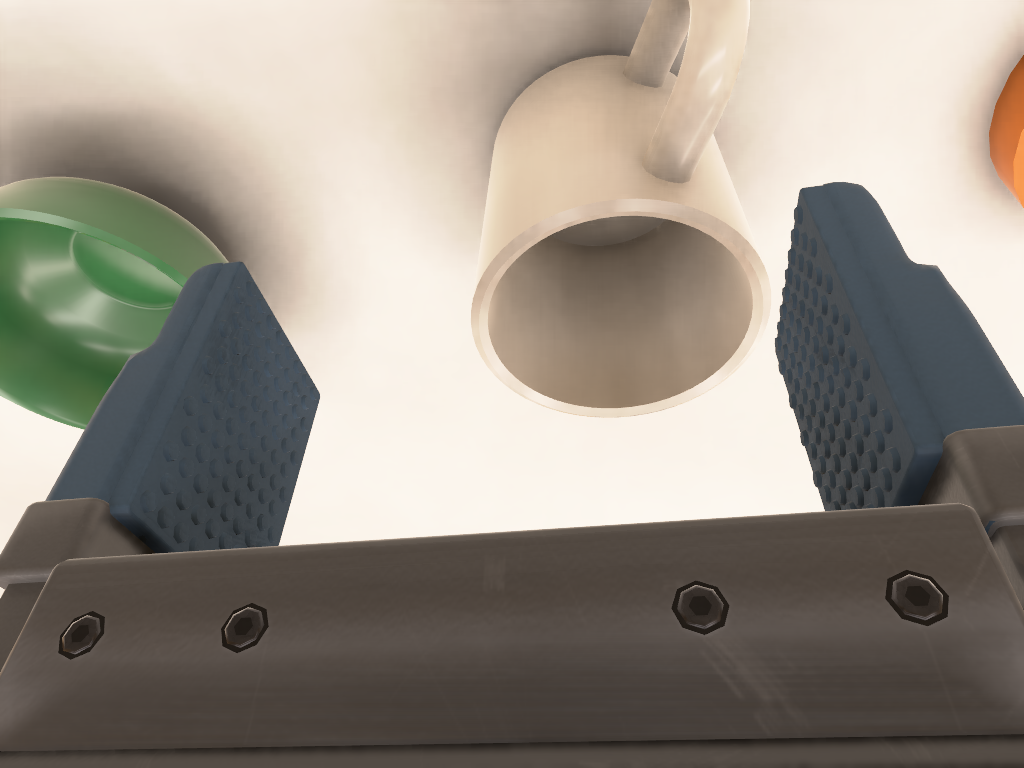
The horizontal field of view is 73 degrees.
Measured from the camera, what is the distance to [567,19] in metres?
0.184

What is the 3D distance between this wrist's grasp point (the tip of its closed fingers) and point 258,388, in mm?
51

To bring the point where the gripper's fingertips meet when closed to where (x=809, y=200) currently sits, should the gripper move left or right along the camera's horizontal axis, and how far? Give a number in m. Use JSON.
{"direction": "right", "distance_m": 0.044}

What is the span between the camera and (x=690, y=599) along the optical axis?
2.40 inches

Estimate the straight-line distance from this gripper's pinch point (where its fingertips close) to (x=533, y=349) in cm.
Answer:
6.2

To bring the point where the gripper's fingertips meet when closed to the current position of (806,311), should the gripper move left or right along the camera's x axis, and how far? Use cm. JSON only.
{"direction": "right", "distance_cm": 4.5}

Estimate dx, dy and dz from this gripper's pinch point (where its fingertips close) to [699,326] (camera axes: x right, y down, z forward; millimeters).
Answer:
(49, -1, 58)

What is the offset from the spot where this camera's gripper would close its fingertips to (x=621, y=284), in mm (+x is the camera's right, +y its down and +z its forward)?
(33, -17, 87)

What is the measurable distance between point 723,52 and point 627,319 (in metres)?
0.091

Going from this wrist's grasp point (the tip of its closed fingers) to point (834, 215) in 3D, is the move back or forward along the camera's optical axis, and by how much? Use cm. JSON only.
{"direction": "back", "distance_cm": 2.7}

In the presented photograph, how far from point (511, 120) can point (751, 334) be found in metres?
0.087

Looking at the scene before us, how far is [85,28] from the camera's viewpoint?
189 mm

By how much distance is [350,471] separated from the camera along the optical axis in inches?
13.69

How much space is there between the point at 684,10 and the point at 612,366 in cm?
9.0

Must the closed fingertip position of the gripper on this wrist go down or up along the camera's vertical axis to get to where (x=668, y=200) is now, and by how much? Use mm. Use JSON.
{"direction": "up", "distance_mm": 22}

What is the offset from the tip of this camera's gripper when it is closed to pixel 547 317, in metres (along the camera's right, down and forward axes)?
(0.009, -0.005, 0.073)

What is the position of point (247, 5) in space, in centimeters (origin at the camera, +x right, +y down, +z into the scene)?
(-7.0, -10.1, 18.3)

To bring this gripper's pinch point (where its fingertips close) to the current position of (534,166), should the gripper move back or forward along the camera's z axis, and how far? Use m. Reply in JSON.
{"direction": "forward", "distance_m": 0.029}

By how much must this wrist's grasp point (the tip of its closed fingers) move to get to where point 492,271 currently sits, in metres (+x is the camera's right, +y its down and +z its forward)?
(-0.006, -0.010, 0.021)

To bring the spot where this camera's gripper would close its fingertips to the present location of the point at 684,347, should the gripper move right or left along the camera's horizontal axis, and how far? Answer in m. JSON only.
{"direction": "right", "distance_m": 0.045}
